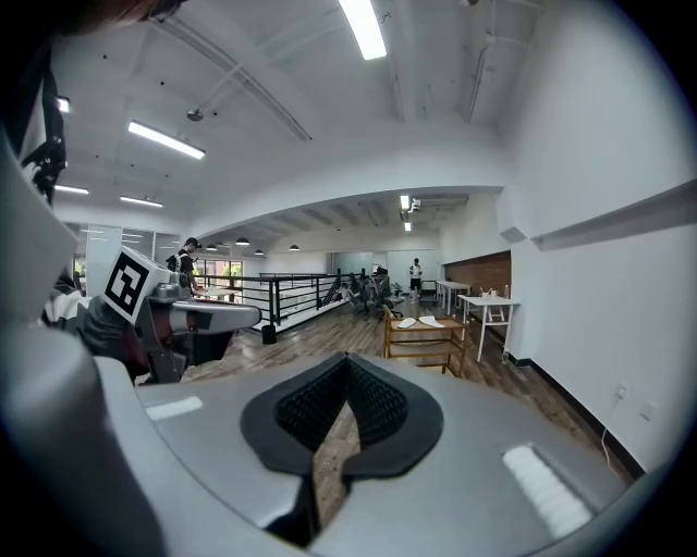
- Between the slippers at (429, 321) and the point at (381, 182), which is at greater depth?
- The point at (381, 182) is more distant.
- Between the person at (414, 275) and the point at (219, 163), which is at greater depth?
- The person at (414, 275) is more distant.
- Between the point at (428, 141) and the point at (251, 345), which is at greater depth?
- The point at (251, 345) is more distant.
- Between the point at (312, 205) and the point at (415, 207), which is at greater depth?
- The point at (415, 207) is more distant.
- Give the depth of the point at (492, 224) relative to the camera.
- Somewhere near 2.15 meters.
